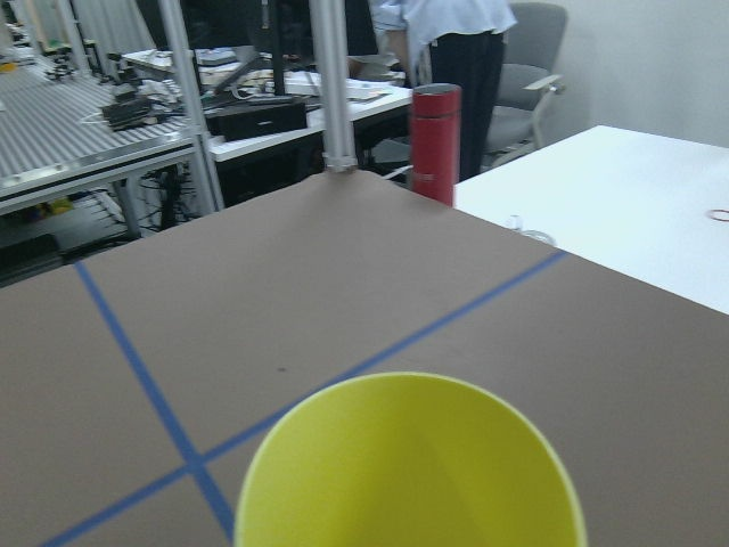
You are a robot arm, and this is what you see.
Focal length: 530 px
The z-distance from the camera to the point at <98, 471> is 0.374 metres.
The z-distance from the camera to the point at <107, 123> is 1.301 metres.
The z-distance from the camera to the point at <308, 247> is 0.621 metres.
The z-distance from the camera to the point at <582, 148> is 1.057 metres.
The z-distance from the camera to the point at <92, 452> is 0.389 metres.
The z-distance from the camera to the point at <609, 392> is 0.383 metres.
